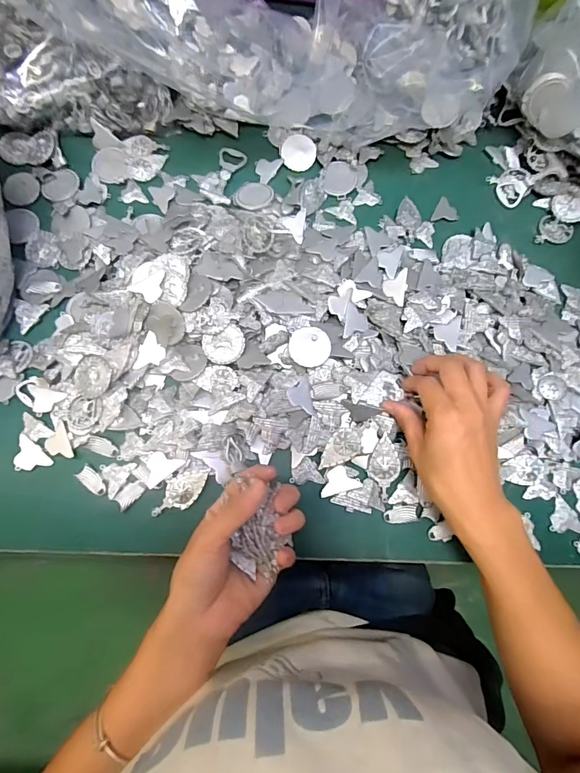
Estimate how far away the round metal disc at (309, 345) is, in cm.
36.9
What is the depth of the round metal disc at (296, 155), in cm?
44.6
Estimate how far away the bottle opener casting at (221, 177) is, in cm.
44.0
